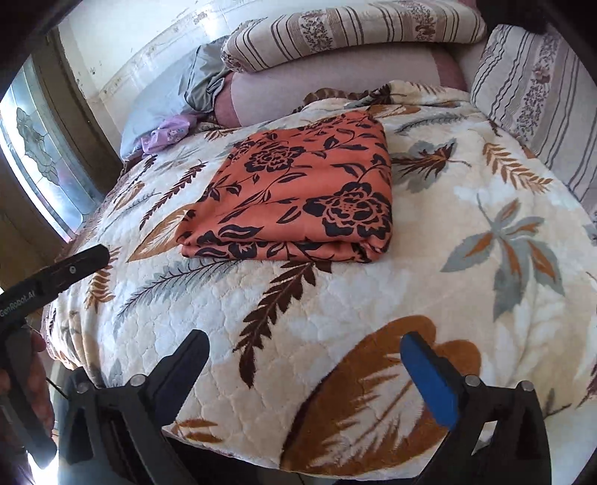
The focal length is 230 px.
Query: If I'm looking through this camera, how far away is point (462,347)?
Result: About 11.7 centimetres.
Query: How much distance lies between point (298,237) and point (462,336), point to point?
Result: Estimated: 14.1 centimetres.
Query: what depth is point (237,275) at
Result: It's 19.6 centimetres away.
